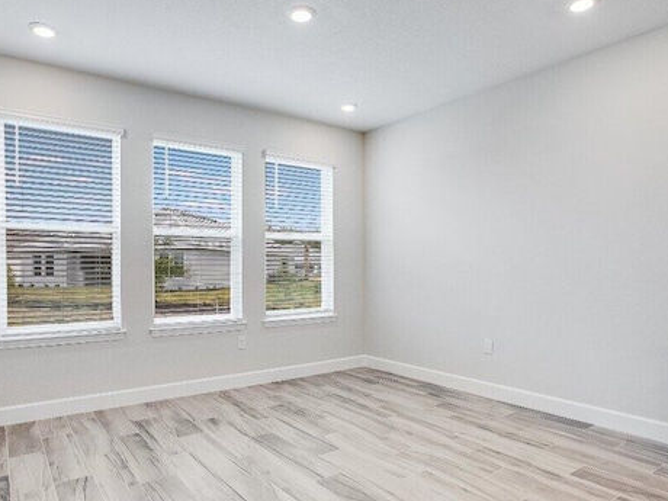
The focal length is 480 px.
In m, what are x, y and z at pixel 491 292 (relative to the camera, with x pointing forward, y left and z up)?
(4.34, -1.39, -0.38)

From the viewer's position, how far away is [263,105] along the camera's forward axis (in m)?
4.73

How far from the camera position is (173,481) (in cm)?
256

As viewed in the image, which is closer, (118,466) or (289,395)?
(118,466)

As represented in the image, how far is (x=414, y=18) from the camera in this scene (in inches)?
122

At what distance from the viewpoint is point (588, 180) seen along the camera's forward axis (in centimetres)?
370

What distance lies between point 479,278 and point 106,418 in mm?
3351

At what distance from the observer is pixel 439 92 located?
445 centimetres

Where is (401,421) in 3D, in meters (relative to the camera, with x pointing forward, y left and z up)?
(3.59, -0.50, -1.28)

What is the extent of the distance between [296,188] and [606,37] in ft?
9.73

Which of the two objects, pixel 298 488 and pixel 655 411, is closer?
pixel 298 488

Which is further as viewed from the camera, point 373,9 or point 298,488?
point 373,9

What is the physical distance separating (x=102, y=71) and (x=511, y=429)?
4.15 m

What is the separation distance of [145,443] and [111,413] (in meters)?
0.81

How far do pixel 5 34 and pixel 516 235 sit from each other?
4.11 m

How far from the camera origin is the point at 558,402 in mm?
3824

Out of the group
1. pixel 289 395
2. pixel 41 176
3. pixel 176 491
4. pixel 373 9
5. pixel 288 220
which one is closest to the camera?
pixel 176 491

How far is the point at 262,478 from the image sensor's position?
103 inches

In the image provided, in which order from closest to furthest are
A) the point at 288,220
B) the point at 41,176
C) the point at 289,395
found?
the point at 41,176 < the point at 289,395 < the point at 288,220

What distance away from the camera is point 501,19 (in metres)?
3.15

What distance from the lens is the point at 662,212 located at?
3.32m

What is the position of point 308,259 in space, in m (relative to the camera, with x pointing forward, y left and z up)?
(5.31, 0.29, -0.10)

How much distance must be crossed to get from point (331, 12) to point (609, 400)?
10.7 feet
